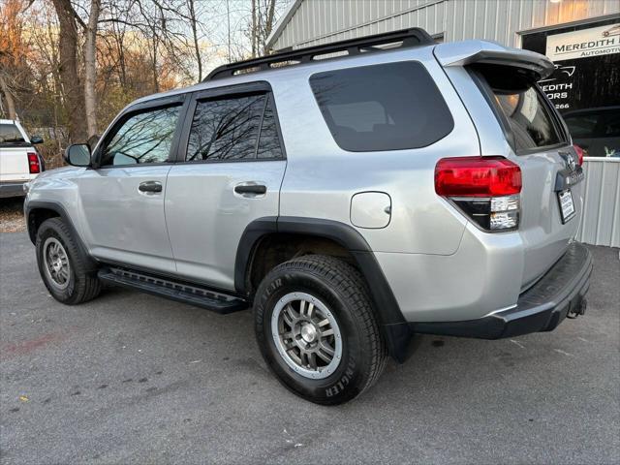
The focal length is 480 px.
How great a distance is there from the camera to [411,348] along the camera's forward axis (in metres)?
2.60

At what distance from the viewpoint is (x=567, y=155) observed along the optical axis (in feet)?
9.39

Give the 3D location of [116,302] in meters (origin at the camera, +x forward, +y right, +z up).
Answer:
(4.70, -1.88, -0.68)

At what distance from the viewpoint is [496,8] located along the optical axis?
253 inches

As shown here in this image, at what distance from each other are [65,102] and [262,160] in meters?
14.7

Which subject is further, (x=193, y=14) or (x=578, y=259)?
(x=193, y=14)

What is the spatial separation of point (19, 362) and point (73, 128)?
540 inches

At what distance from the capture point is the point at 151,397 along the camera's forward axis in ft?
9.62

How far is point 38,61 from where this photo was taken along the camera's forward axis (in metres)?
15.9

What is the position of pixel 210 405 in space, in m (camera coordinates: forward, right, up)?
(2.83, -0.58, -1.01)

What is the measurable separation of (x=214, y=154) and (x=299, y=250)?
0.88 metres

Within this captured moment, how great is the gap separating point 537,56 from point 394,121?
37.1 inches

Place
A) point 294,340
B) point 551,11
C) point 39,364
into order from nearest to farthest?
point 294,340 < point 39,364 < point 551,11

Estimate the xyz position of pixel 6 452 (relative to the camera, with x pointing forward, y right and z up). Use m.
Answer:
(2.45, -1.54, -1.12)

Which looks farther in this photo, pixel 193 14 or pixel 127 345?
pixel 193 14

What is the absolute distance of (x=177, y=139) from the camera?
347cm

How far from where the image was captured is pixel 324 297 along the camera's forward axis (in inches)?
103

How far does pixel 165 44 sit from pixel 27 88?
18.5 ft

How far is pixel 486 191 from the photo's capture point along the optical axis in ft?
7.06

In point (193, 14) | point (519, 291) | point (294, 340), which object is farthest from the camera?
point (193, 14)

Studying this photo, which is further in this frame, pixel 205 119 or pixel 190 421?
pixel 205 119

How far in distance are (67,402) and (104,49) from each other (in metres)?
14.4

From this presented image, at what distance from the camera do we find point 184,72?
14.9m
